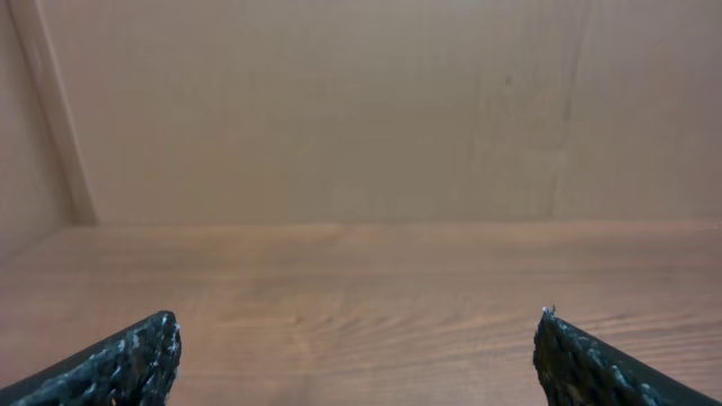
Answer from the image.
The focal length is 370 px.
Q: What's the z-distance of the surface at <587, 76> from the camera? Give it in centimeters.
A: 55.8 centimeters
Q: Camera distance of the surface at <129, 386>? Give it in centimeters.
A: 7.6 centimeters
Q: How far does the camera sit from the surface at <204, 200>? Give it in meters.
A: 0.649 meters
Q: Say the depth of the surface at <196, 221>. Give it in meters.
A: 0.664 meters
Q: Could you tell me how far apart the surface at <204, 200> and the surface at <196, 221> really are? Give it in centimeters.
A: 4.7 centimeters
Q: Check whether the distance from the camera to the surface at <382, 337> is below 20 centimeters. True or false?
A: False
